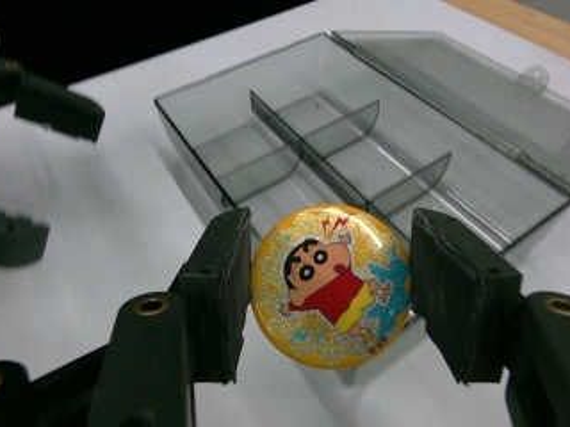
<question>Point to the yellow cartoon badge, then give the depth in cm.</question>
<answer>column 330, row 287, 8.6 centimetres</answer>
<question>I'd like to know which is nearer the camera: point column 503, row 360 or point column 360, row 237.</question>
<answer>Point column 503, row 360.</answer>
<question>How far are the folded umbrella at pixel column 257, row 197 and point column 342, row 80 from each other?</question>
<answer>Not in frame.</answer>
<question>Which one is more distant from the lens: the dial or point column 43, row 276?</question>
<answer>Not in this picture.</answer>
